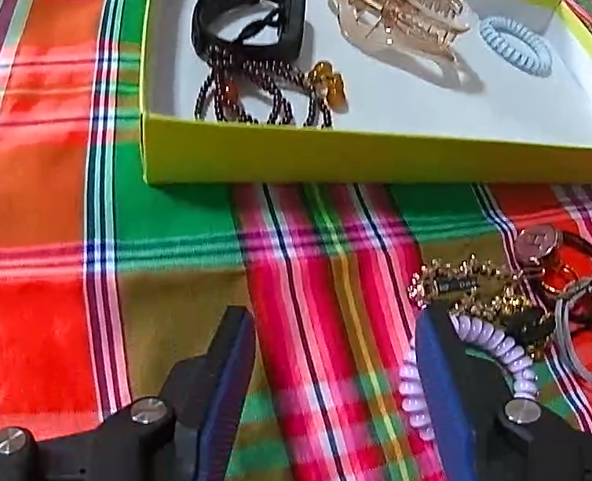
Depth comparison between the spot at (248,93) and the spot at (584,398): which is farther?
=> the spot at (248,93)
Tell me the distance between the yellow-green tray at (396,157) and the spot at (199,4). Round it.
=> approximately 12 centimeters
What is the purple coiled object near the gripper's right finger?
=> It is a spiral hair tie.
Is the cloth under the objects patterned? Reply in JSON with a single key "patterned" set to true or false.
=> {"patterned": true}
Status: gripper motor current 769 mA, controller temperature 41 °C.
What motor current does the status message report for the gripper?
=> 769 mA
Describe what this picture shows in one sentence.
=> A black two-fingered gripper hovers over a colorful plaid cloth where hair ties and jewelry-like accessories lie, some of them inside a shallow box.
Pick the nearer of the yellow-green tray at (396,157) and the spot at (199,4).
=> the yellow-green tray at (396,157)
